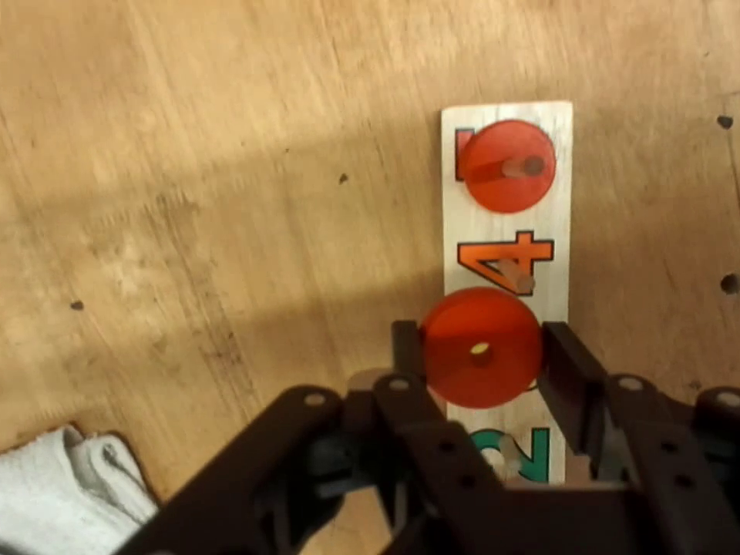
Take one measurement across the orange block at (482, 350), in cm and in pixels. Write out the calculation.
Real span ≈ 3.6 cm
Edges: (476, 287), (488, 408)
Span in pixels = √((488 − 476)² + (408 − 287)²) = 122 px
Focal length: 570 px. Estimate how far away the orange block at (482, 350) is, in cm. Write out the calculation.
Distance = focal length × real span / span in pixels = 570 × 3.6 / 122 = 16.8 cm
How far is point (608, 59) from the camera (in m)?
0.235
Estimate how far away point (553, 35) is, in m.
0.234
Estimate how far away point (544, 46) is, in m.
0.235
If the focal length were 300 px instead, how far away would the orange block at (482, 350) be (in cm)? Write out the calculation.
Distance = focal length × real span / span in pixels = 300 × 3.6 / 122 = 8.9 cm
